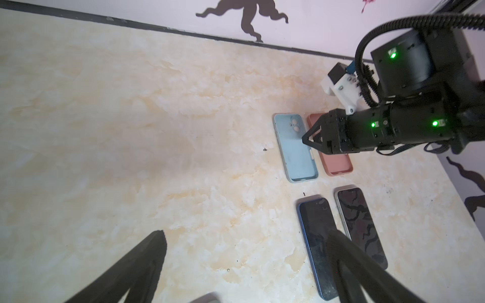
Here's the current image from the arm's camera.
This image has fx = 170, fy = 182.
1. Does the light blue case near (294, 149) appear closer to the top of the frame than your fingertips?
yes
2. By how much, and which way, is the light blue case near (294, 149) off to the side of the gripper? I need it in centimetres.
right: 11.3 centimetres
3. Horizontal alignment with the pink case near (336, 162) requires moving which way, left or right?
right
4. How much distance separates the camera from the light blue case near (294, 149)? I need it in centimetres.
37.8 centimetres
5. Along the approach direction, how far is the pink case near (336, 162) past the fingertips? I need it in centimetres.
27.4 centimetres
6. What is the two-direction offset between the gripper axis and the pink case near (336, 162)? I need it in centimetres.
right: 21.6 centimetres, down: 12.4 centimetres
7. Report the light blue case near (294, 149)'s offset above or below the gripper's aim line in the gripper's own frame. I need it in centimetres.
down: 9.1 centimetres
